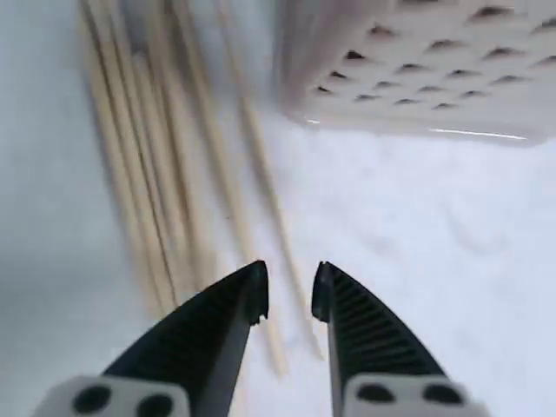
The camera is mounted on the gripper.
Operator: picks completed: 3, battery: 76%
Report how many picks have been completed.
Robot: 3 picks have been completed.
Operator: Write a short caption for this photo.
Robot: Gripper above thin wooden sticks
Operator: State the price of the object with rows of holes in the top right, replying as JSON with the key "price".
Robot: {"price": "can't tell from the photo"}
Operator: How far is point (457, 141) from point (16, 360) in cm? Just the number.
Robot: 20.9
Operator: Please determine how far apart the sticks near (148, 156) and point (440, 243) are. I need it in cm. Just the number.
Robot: 13.6
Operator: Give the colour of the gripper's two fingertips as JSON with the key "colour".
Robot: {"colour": "black"}
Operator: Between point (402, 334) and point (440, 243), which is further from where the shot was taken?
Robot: point (440, 243)
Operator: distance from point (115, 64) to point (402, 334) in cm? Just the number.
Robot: 14.8
